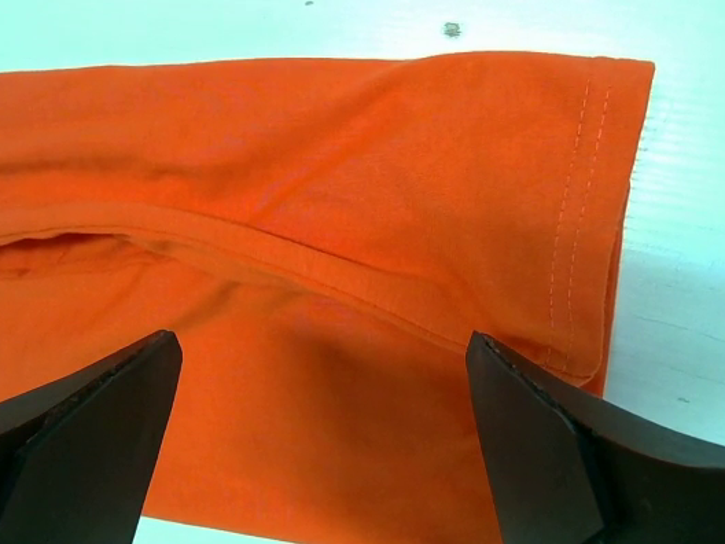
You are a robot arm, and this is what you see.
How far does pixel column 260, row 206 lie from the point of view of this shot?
It's about 20.7 centimetres away.
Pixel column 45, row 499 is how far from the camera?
8.2 centimetres or so.
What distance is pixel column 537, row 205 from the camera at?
Close to 17.0 centimetres.
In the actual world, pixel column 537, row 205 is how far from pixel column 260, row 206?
It's about 10.1 centimetres.
